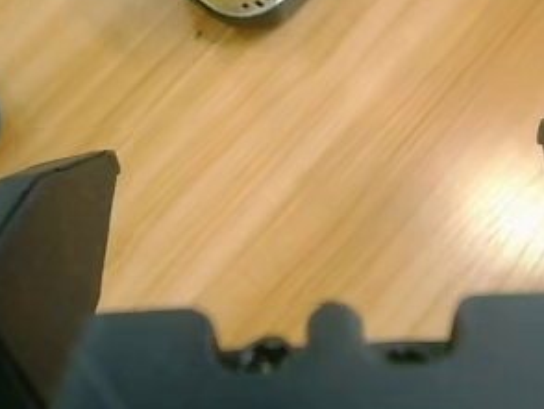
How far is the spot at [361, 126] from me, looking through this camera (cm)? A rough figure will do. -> 31
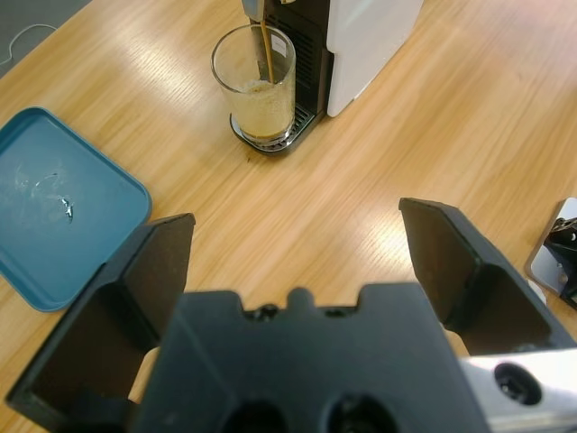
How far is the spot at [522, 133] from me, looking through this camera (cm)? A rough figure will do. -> 33
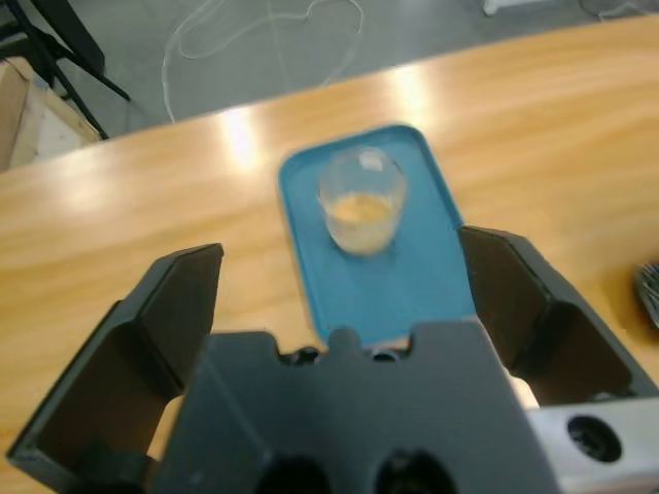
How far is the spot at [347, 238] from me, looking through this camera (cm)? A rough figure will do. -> 28
